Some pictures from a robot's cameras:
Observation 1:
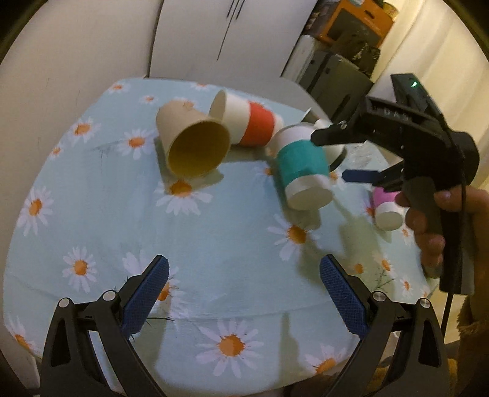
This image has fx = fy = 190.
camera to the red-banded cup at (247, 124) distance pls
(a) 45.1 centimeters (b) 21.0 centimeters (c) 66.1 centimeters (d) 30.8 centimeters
b
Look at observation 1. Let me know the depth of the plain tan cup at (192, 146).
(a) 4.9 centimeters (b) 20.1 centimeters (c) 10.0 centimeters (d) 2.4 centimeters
b
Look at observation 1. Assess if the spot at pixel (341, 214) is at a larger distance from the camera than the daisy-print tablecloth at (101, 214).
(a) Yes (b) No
a
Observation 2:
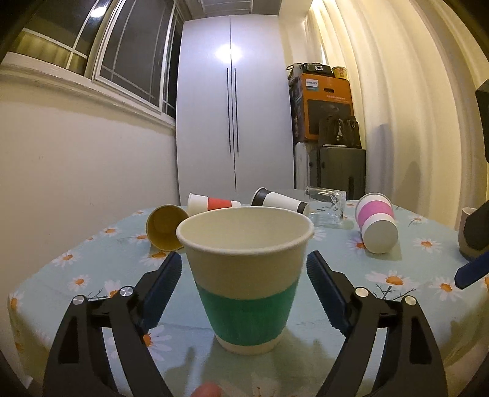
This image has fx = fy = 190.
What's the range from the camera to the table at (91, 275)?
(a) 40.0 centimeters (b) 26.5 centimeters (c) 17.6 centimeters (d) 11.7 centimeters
c
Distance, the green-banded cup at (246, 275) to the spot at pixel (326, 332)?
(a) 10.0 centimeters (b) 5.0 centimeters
a
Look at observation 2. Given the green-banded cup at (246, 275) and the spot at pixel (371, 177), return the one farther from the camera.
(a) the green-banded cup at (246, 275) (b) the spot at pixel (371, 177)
b
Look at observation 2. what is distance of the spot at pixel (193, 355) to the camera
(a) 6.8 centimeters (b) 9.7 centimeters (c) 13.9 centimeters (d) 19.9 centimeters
b
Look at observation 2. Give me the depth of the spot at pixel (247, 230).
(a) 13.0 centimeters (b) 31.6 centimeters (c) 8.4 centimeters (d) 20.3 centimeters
a
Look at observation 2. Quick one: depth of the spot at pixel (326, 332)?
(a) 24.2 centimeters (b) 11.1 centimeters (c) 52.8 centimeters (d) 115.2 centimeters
b
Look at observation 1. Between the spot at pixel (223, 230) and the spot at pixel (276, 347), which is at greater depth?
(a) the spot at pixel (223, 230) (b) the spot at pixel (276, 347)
a
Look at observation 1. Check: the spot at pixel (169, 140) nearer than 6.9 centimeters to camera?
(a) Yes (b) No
b
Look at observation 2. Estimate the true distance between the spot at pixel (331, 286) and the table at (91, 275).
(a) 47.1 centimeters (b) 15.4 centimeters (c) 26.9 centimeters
c
